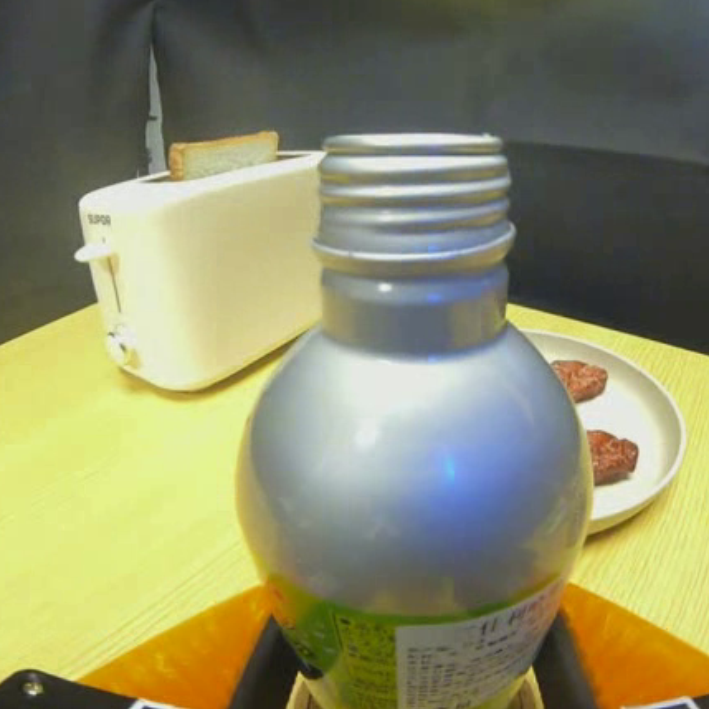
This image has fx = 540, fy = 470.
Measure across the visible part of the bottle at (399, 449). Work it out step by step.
Actual span ≈ 5.4 cm
Edge pixels: (242, 449), (587, 449)
Span in the image = 587 - 242 = 345 px
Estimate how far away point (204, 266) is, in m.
0.36
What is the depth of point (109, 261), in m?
0.34
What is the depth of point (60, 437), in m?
0.34
